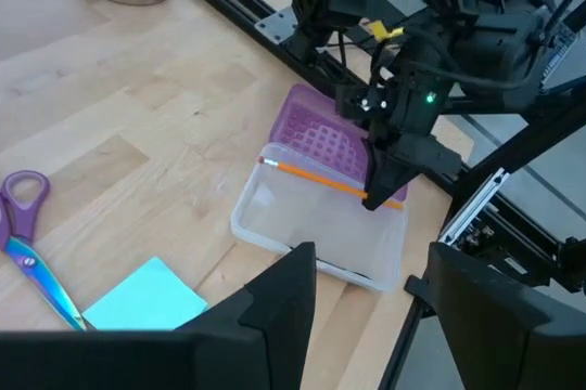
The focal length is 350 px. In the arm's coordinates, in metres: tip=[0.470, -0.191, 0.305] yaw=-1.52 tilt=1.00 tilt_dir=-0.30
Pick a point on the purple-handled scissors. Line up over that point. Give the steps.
Purple-handled scissors: pixel (15, 211)
Spot straight below the gripper: (207, 366)
Error right in the image ~ -0.196 m
Error up in the image ~ 0.120 m
Image right, in the arm's axes = (cos(yaw), sin(yaw)) = (cos(-1.52), sin(-1.52)) = (0.051, -0.999)
Image up, in the arm's axes = (-sin(yaw), cos(yaw)) = (0.999, 0.051)
Move = error right * image right + error up * image up = -0.196 * (0.051, -0.999) + 0.120 * (0.999, 0.051) = (0.110, 0.202) m
Target = tip + move = (0.470, -0.191) + (0.110, 0.202) = (0.580, 0.011) m
Distance to move = sqrt(0.110**2 + 0.202**2) = 0.230 m
Already lined up (within 0.02 m)? 0.230 >= 0.02, so no
